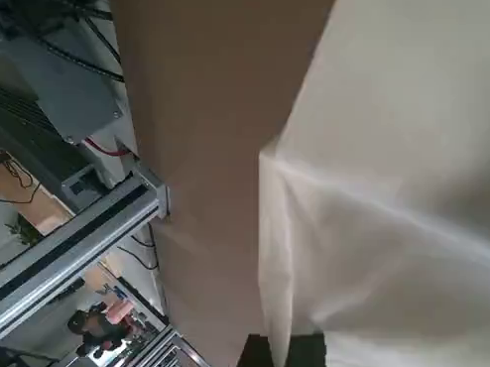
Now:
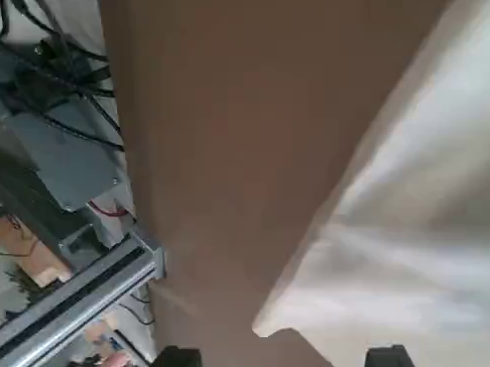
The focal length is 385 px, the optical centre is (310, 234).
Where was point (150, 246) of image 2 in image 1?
[153, 183]
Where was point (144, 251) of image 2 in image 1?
[147, 189]
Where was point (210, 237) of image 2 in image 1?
[214, 169]
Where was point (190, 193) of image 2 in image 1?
[194, 122]
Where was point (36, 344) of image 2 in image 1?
[47, 276]
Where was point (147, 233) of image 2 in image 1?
[150, 170]
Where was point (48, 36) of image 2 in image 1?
out of view
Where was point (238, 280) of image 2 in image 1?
[242, 212]
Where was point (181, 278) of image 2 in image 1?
[184, 216]
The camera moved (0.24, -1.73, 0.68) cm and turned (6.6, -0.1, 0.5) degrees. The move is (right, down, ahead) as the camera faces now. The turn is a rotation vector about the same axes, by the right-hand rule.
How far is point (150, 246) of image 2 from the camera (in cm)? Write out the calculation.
Same point in image 1: (153, 183)
Lens distortion: small
Without the rotation = (153, 183) rotated by (-6.6, 0.1, -0.5) degrees = (155, 229)
Shift in y = 229 − 246 = -17 px
Pixels from centre = 229 − 234 = -5 px
Depth = (focal length × move down − pixels from centre × move ahead) ÷ shift = (385 × (-1.73) − (-5) × 0.68) ÷ (-17) = (-666.05 − (-3.4)) ÷ (-17) = -662.65 ÷ (-17) = 39.0 cm
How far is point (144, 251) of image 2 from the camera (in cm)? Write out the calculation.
Same point in image 1: (147, 189)
Lens distortion: small
Without the rotation = (147, 189) rotated by (-6.6, 0.1, -0.5) degrees = (149, 235)
Shift in y = 235 − 251 = -16 px
Pixels from centre = 235 − 234 = 1 px
Depth = (focal length × move down − pixels from centre × move ahead) ÷ shift = (385 × (-1.73) − 1 × 0.68) ÷ (-16) = (-666.05 − 0.68) ÷ (-16) = -666.73 ÷ (-16) = 41.7 cm
